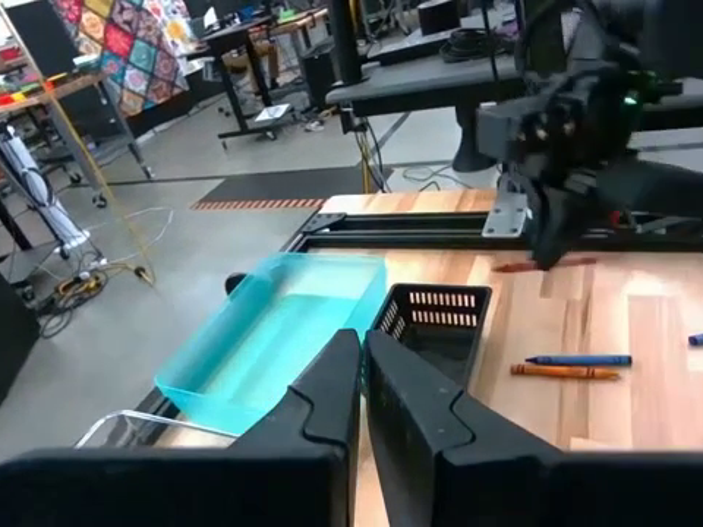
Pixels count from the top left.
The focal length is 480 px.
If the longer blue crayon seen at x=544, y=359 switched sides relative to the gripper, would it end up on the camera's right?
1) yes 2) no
2)
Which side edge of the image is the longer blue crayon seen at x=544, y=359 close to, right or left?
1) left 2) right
2)
